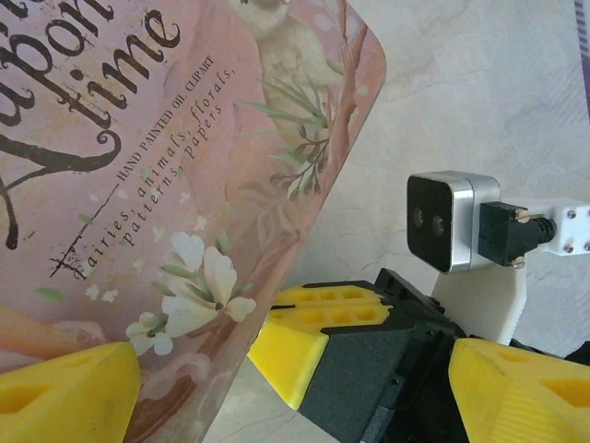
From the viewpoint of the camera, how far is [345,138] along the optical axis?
0.135 m

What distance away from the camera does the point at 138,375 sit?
94mm

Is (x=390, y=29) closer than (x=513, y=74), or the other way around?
(x=390, y=29)

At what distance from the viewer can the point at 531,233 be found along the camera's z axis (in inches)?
5.48

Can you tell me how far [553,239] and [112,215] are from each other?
0.159 m

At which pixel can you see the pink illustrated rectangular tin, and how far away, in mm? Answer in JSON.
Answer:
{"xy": [138, 185], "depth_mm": 97}

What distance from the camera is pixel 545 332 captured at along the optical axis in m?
0.380

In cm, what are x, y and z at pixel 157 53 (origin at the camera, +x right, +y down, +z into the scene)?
(-3.7, -4.7, 10.0)

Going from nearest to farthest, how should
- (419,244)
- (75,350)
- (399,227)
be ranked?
(75,350)
(419,244)
(399,227)

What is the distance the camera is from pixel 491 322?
151 millimetres

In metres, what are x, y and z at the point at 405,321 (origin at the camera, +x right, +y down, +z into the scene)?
(0.048, 0.041, 0.151)

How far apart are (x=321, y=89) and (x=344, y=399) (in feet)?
0.394

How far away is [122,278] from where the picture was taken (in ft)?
0.307

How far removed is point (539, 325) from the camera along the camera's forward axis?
1.230 ft

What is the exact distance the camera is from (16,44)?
3.29 inches

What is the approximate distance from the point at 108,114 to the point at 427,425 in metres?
0.162

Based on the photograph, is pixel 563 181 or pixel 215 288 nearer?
pixel 215 288

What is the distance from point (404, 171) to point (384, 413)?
0.584ft
